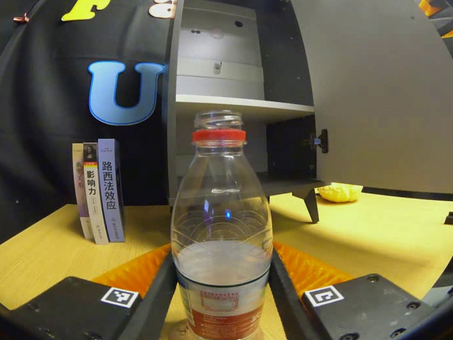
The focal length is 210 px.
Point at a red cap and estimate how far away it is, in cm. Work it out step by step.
Pixel: (205, 134)
Opposite edges: (192, 135), (245, 134)
Apparent size = √((245 - 192)² + (135 - 134)²) = 53 px
Actual size ≈ 2.8 cm
Depth = focal length × actual size / apparent size = 210 × 2.8 / 53 = 11.1 cm
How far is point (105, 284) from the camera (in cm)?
7.3
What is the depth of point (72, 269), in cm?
23.7
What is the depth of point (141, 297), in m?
0.068
